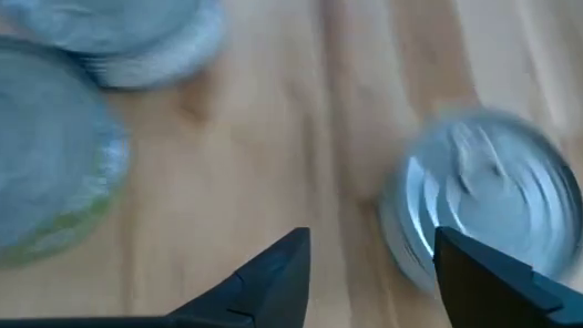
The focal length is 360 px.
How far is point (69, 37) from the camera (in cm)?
14.2
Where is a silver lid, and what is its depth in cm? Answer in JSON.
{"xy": [91, 17], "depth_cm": 14.7}
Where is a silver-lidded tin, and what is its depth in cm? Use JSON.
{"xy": [483, 181], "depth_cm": 15.4}
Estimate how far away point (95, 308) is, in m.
0.143
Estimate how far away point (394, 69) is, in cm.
20.1
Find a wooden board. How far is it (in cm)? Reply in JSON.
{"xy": [268, 141], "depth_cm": 17.6}
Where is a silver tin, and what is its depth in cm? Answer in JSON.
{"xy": [54, 136], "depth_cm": 13.1}
